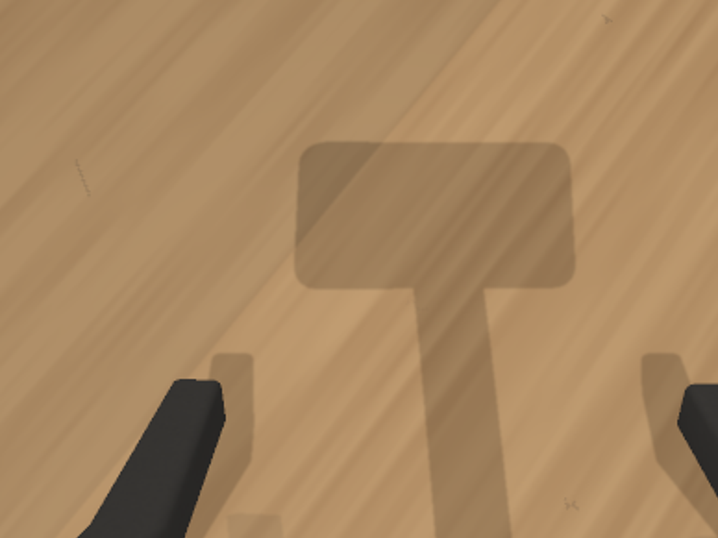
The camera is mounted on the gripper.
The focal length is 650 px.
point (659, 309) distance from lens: 14 centimeters
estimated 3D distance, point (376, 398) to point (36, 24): 12 centimeters
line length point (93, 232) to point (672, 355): 13 centimeters
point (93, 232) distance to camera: 14 centimeters
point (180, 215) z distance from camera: 14 centimeters
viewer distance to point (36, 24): 15 centimeters
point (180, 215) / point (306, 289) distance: 3 centimeters
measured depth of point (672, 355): 14 centimeters
